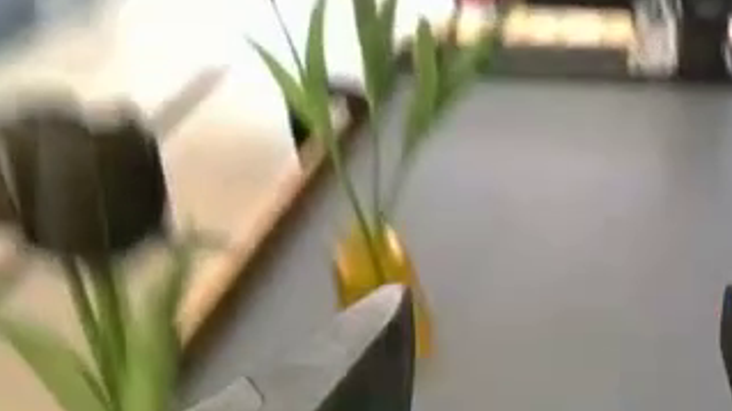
Figure out whether the spot at pixel [65, 1] or the spot at pixel [512, 361] is nearer the camera. Reply in plain English. Answer: The spot at pixel [512, 361] is nearer.
closest to cam between the spot at pixel [258, 74] and the spot at pixel [347, 148]? Reply in plain English. Answer: The spot at pixel [347, 148] is nearer the lens.
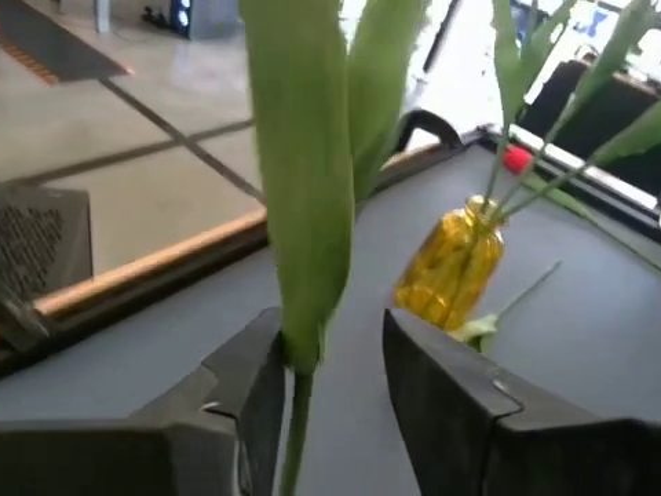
Figure out whether the spot at pixel [238, 57] or the spot at pixel [3, 354] is nearer the camera. Reply in plain English. Answer: The spot at pixel [3, 354] is nearer.
closest to cam between the spot at pixel [120, 174] and the spot at pixel [186, 37]? Reply in plain English. Answer: The spot at pixel [120, 174] is nearer the lens.
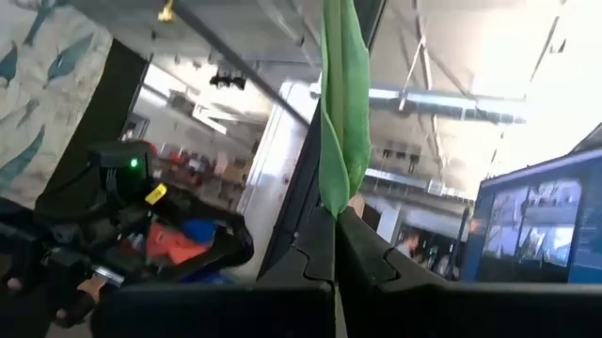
Figure out whether the spot at pixel [322, 227] or the spot at pixel [496, 237] is nearer the camera. Reply in plain English. Answer: The spot at pixel [322, 227] is nearer.
closest to cam between the spot at pixel [583, 307] and the spot at pixel [264, 63]? Reply in plain English. Answer: The spot at pixel [583, 307] is nearer the lens.
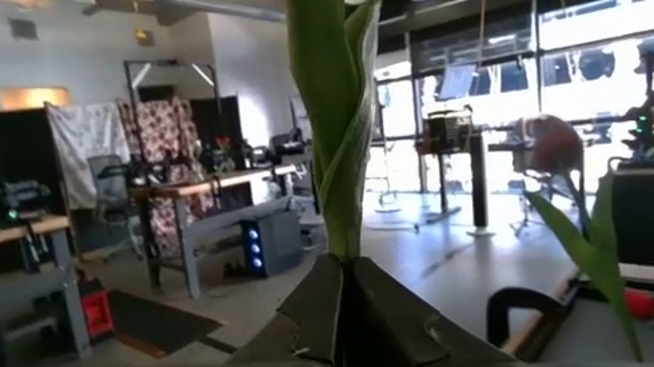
Figure out whether the spot at pixel [547, 23] or the spot at pixel [459, 263] is nearer the camera. Reply in plain English. Answer: The spot at pixel [459, 263] is nearer.
closest to cam between the spot at pixel [12, 126] and the spot at pixel [398, 320]? Reply in plain English. Answer: The spot at pixel [398, 320] is nearer the lens.
